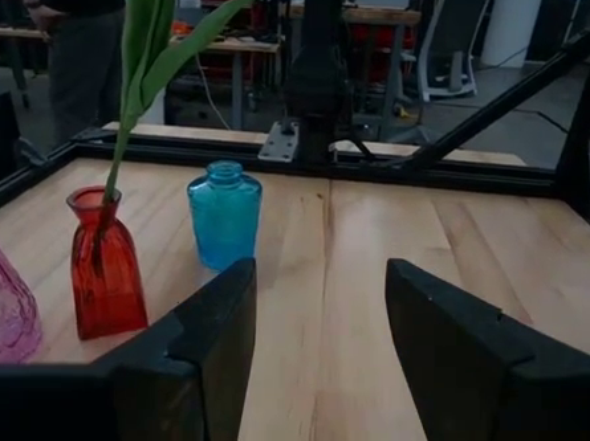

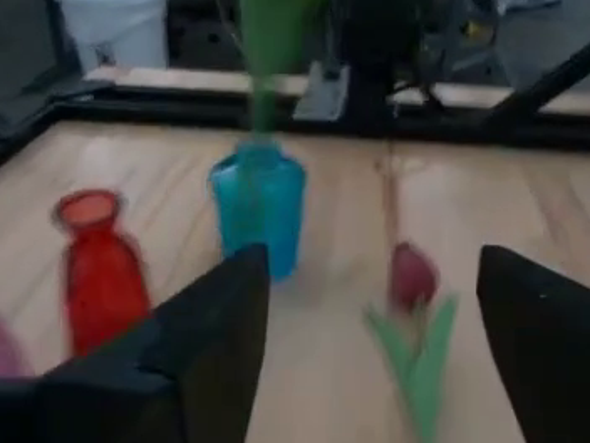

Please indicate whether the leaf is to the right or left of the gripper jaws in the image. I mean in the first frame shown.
left

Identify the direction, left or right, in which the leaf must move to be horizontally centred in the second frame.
left

